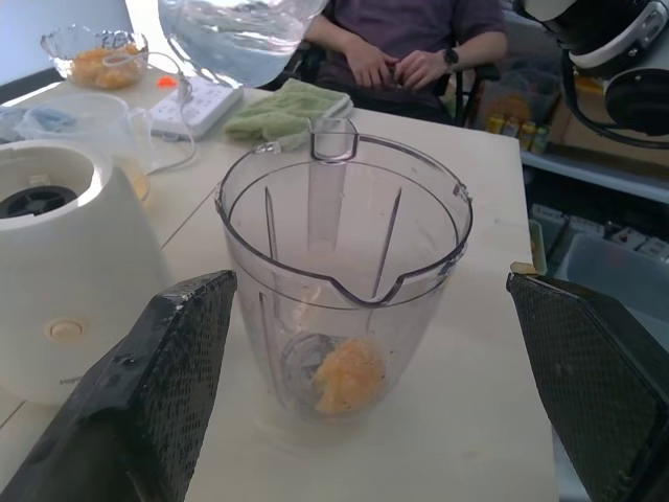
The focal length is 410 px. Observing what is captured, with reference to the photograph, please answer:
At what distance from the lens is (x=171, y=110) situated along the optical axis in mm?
595

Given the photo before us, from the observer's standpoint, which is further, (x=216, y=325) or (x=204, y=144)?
(x=204, y=144)

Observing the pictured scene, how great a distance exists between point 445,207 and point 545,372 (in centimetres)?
15.5

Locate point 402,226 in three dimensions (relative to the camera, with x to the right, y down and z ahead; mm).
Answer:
(47, -16, 266)

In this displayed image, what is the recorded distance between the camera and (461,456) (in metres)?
0.29

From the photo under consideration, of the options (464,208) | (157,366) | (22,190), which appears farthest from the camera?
(22,190)

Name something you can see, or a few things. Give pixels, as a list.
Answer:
- person (408, 52)

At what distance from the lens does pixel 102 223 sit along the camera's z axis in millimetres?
250

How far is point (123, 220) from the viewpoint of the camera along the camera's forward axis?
0.27 m

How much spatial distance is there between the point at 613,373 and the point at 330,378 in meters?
0.19

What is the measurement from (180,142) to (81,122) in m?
0.15

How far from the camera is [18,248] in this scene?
0.22 metres

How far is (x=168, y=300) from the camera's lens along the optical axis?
7.2 cm

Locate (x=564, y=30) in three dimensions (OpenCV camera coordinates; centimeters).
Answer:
(16.9, -15.8, 29.1)

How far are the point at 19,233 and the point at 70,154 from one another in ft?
0.27

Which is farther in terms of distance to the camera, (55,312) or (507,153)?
(507,153)

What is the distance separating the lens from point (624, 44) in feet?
0.92

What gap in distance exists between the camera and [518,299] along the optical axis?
9.4cm
